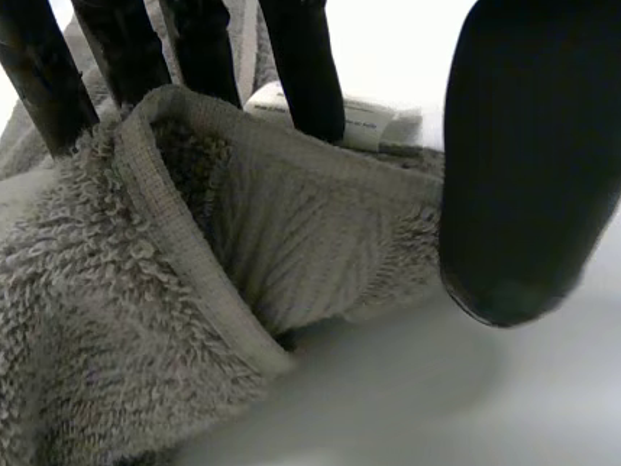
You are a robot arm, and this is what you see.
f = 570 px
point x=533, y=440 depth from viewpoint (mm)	167
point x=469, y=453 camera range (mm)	168
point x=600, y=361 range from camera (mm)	176
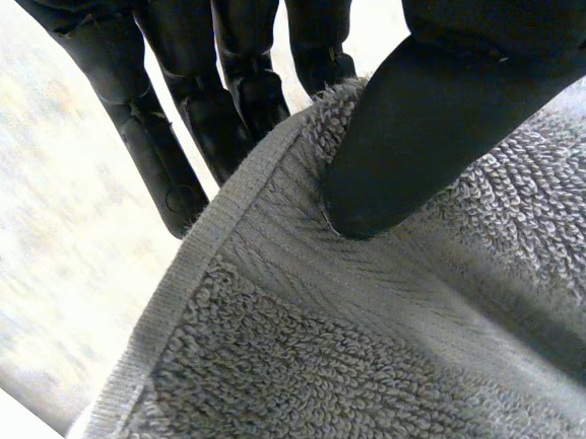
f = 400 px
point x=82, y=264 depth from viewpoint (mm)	602
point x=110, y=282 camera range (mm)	625
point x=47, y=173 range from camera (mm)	556
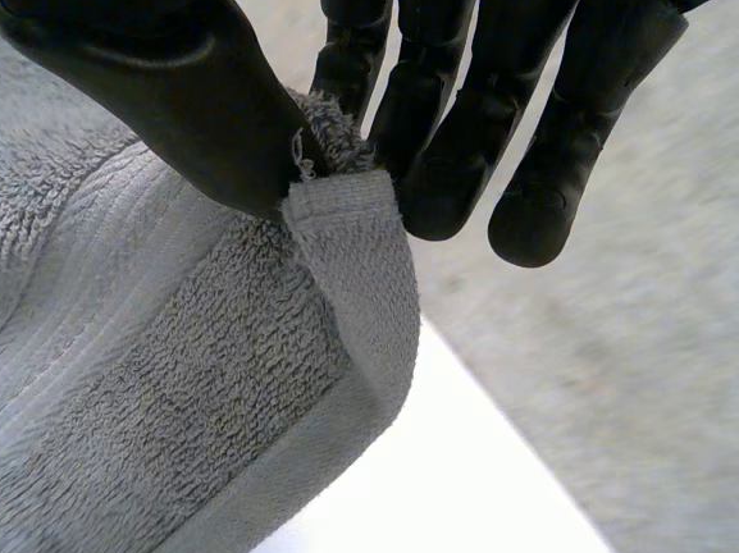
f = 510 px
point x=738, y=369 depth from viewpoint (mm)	556
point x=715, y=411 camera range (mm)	576
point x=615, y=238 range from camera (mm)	604
